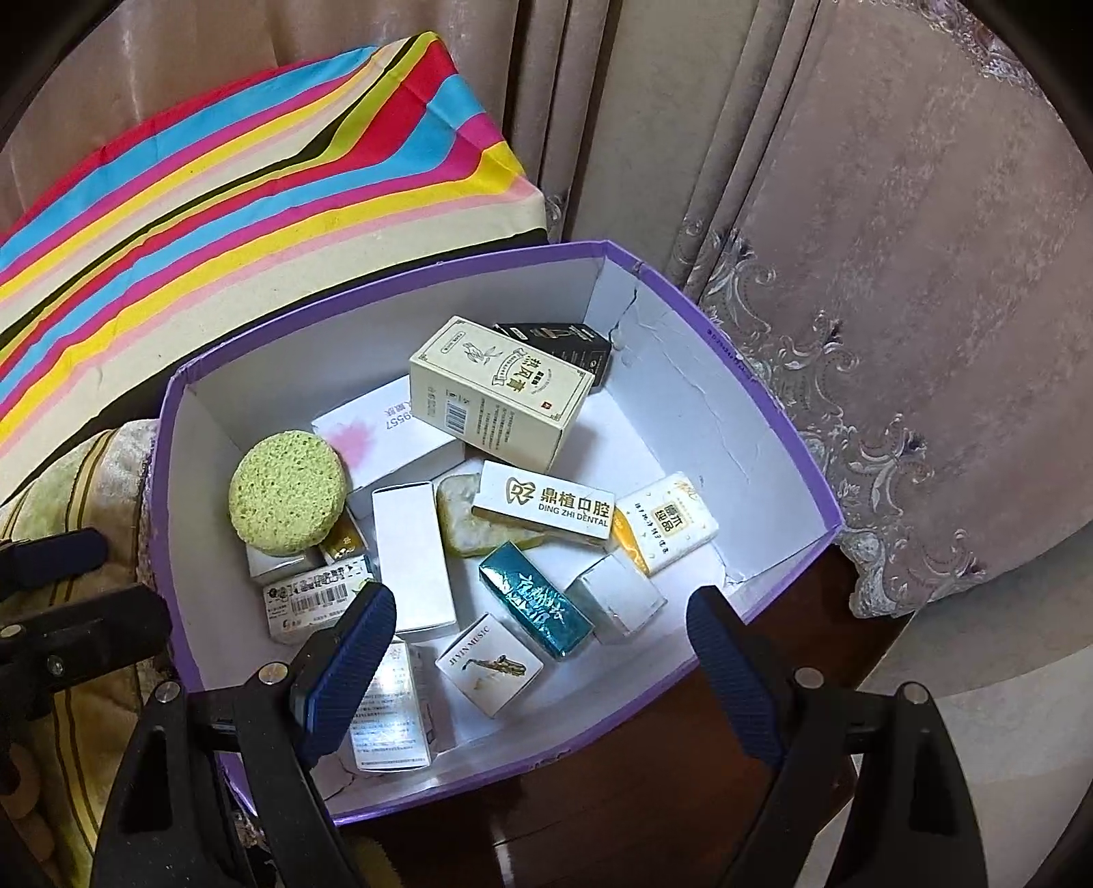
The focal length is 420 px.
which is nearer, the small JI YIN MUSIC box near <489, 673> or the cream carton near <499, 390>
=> small JI YIN MUSIC box
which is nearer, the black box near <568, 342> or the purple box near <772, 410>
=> purple box
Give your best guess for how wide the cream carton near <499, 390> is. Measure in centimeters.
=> 6.8
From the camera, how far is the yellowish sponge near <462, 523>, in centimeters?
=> 24.2
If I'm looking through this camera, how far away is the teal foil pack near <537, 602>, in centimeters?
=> 22.0
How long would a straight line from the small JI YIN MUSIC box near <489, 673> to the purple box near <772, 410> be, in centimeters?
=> 20.6
